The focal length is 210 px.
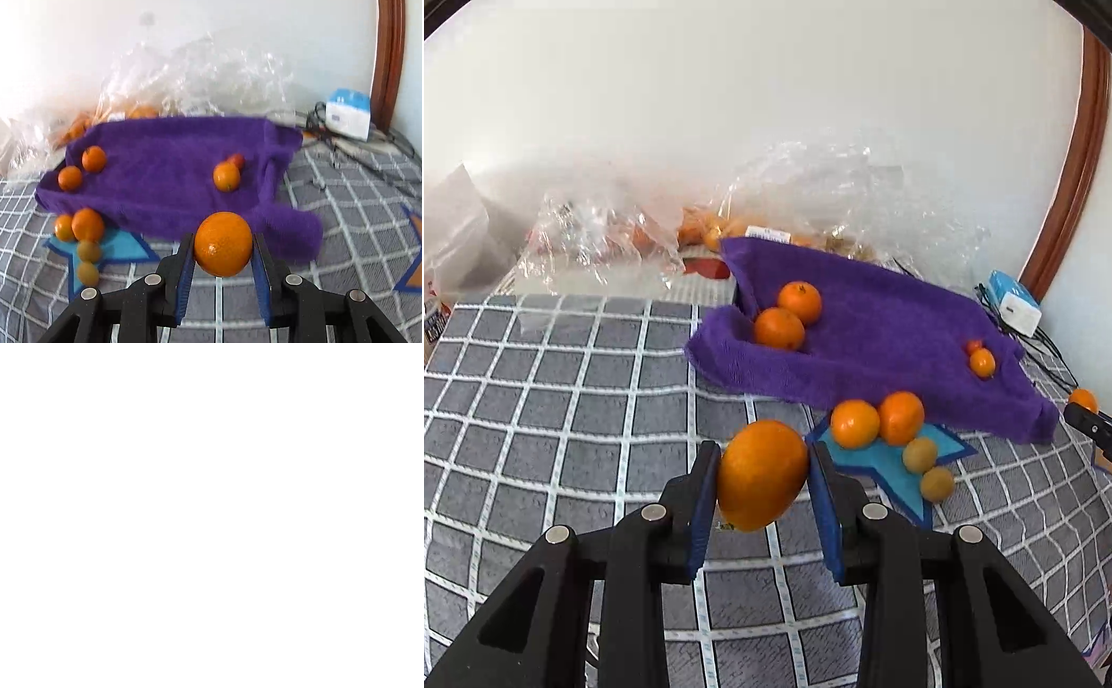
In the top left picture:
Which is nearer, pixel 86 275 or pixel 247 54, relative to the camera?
pixel 86 275

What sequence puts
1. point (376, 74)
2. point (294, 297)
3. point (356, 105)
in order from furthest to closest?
1. point (376, 74)
2. point (356, 105)
3. point (294, 297)

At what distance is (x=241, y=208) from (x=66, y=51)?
0.586m

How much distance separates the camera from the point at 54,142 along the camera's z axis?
13.56 inches

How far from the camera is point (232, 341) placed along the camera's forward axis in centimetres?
12.5

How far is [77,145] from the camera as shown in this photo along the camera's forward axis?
33.3cm

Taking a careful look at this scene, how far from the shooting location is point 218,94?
15.59 inches

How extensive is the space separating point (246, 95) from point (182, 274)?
39.0 centimetres

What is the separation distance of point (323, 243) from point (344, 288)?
0.166 feet

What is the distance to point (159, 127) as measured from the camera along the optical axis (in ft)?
1.199

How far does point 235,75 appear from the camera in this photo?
38.6cm

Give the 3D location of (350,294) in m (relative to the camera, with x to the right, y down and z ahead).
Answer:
(0.051, 0.045, 0.057)

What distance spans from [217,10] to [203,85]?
180 millimetres

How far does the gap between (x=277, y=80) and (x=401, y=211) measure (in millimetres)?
315

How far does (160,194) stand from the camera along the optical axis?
25.4cm

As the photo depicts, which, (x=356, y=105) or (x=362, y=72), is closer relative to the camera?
(x=356, y=105)

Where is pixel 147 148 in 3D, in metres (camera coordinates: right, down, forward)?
(-0.105, -0.039, 0.346)

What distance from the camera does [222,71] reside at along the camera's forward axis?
1.265ft

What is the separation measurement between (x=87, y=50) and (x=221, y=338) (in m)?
0.614

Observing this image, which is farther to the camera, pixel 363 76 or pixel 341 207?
pixel 363 76

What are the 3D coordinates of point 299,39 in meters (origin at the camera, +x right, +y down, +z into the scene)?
(0.191, -0.302, 0.385)

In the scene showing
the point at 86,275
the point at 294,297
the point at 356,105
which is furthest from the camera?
the point at 356,105

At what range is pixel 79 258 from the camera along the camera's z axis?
0.194 m
